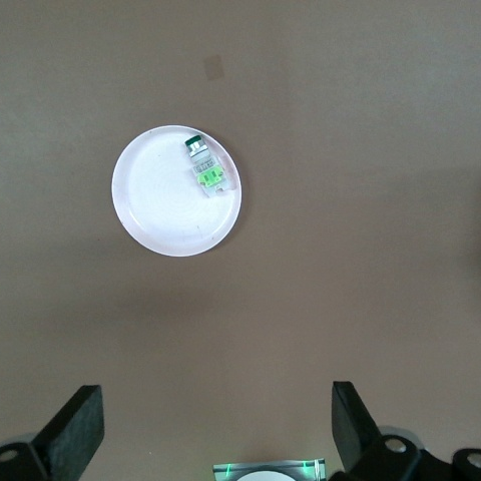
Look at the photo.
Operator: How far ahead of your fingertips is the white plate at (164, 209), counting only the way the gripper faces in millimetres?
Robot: 415 mm
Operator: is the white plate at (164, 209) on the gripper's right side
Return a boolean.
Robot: False
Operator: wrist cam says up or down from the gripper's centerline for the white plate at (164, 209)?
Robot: Up
